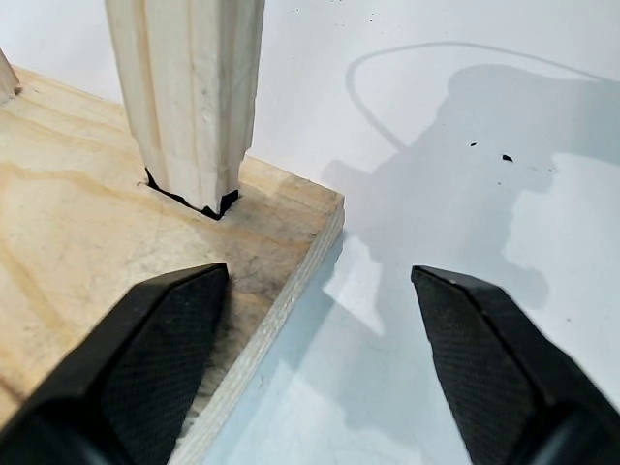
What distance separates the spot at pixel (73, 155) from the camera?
0.128 metres.

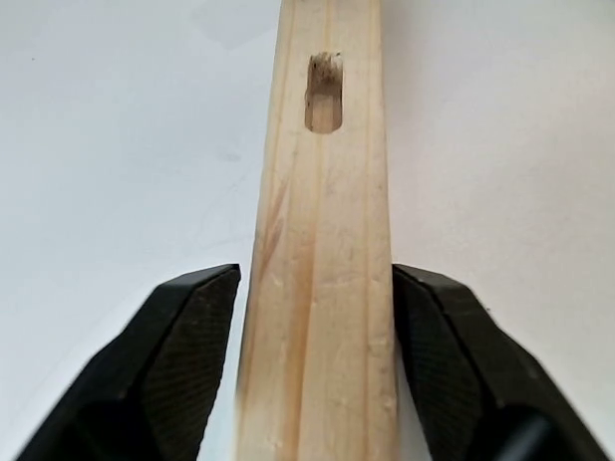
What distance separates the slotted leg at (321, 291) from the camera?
0.079 metres.

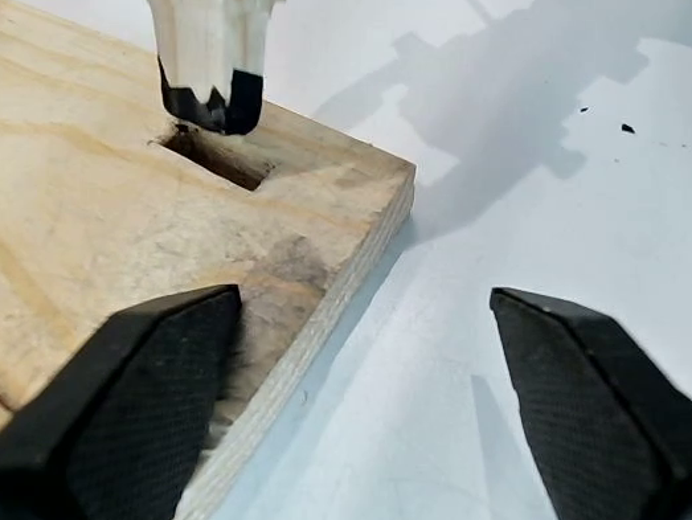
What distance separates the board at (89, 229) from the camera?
0.113 metres.

